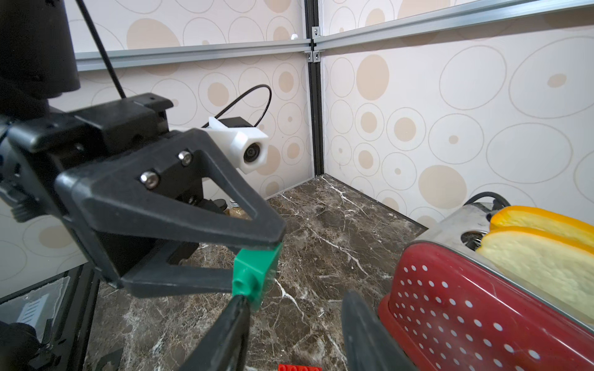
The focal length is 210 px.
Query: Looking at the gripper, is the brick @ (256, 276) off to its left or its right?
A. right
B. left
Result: B. left
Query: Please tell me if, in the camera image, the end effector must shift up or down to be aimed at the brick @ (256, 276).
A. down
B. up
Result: B. up
